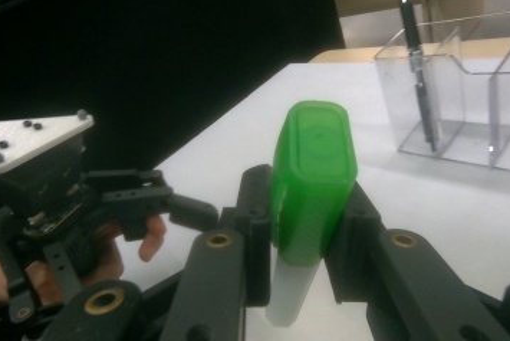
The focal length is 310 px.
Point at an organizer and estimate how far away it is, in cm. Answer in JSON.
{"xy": [499, 68], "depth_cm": 21.4}
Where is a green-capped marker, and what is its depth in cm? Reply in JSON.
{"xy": [315, 160], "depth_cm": 7.2}
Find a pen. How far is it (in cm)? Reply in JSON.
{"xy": [411, 35], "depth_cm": 27.1}
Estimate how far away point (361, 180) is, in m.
0.304
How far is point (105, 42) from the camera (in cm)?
87.9
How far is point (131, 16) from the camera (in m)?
0.906
